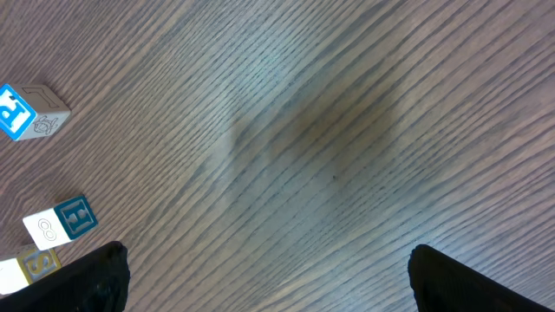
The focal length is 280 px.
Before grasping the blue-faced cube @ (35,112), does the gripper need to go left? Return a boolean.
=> true
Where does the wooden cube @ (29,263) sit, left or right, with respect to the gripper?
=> The wooden cube @ (29,263)? left.
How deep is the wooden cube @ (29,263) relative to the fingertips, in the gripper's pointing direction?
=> Roughly 10.6 cm.
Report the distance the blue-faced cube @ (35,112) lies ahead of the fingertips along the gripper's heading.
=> Roughly 12.5 cm ahead of the tips.
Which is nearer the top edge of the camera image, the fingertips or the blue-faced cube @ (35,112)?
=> The blue-faced cube @ (35,112) is nearer the top of the camera image than the fingertips.
